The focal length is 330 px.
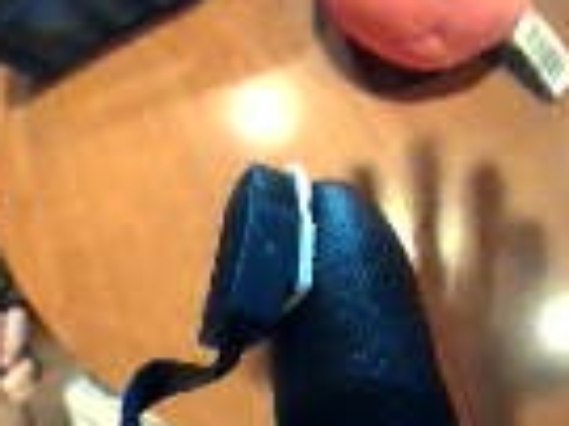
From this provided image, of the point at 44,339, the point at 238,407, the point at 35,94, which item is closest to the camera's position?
the point at 238,407

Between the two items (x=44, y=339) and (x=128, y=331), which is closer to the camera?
(x=128, y=331)

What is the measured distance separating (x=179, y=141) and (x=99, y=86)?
0.349ft

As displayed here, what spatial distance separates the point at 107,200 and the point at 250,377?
16.5 cm

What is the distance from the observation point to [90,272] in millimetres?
222

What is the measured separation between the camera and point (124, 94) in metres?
0.237

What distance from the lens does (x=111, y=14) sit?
0.224 metres

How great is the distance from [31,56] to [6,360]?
30.6 centimetres

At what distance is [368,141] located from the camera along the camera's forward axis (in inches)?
7.56

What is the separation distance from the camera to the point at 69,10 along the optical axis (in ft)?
0.649

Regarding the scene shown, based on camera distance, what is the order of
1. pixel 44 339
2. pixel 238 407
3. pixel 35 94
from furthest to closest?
pixel 44 339
pixel 35 94
pixel 238 407

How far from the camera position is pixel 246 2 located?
8.76 inches

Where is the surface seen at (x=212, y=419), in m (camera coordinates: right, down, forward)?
(-0.033, 0.129, 0.184)

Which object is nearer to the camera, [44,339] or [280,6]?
[280,6]

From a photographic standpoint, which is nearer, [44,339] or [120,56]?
[120,56]

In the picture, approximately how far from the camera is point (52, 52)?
23.2cm

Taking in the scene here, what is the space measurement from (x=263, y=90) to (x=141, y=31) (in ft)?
0.425

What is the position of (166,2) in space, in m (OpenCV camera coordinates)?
(-0.077, -0.176, 0.236)

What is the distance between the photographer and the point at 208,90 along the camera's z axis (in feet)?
0.719

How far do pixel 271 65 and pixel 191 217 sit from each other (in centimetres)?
11.1

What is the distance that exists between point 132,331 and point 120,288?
0.109 ft

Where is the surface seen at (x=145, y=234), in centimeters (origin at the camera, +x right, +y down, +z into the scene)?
(-9.4, 1.4, 21.6)

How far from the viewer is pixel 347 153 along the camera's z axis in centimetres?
19.3
